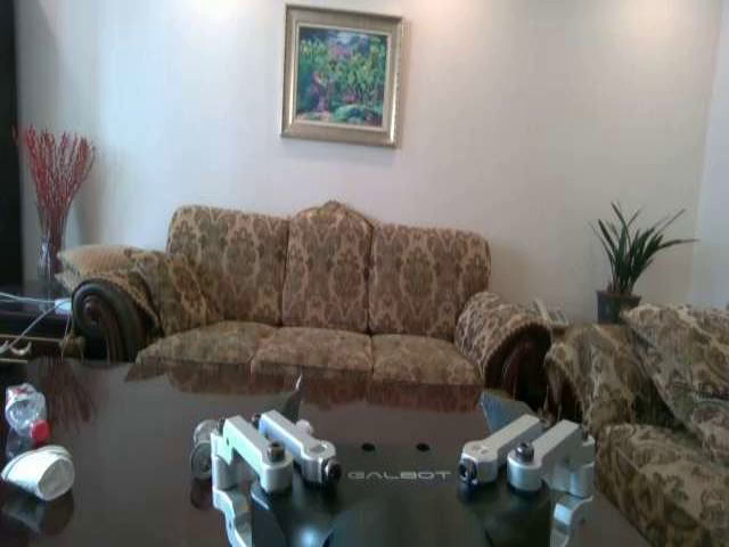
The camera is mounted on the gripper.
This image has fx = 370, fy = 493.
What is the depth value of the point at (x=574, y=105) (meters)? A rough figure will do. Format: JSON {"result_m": 2.65}
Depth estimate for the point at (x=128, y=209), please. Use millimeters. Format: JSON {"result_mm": 2633}
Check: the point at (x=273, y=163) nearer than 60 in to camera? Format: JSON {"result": false}
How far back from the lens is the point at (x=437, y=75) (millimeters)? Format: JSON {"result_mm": 2610}
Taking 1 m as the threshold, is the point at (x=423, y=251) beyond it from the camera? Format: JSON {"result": true}
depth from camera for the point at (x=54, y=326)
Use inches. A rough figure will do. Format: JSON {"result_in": 72}
